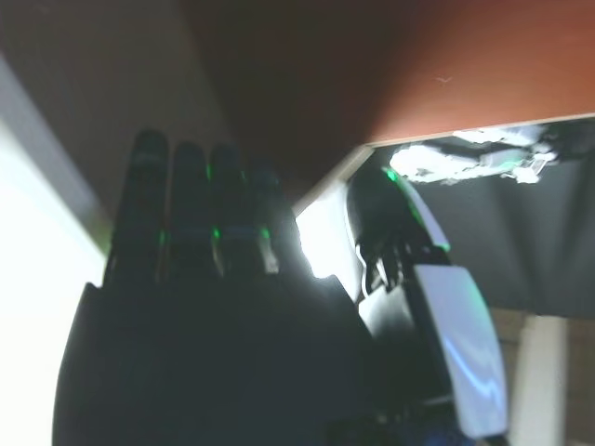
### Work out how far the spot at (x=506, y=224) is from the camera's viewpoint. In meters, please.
0.677 meters.

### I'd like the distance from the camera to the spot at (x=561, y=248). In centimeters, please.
65.3 centimeters.

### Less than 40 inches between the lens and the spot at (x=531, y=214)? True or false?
True.

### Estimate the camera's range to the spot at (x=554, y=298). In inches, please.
28.9 inches.

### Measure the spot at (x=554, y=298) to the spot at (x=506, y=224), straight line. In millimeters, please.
266 millimeters.

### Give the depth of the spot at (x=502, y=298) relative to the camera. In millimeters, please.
803 millimeters.

